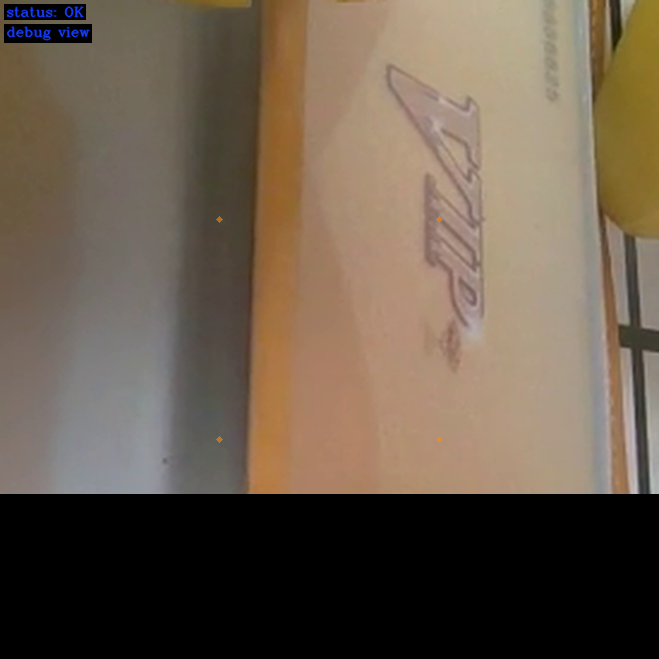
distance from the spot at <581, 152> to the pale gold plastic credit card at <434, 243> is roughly 1.5 in
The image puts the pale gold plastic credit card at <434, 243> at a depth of 4.1 in.
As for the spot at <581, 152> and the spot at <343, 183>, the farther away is the spot at <581, 152>.
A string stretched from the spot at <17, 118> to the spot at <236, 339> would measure 1.2 in.
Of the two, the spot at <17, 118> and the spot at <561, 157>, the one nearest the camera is the spot at <17, 118>.
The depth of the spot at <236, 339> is 3.7 in.
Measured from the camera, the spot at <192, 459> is 3.5 in away.
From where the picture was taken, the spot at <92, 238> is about 3.4 in away.
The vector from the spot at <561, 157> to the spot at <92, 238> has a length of 2.7 in.
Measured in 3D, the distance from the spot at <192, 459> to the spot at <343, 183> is 1.2 in.
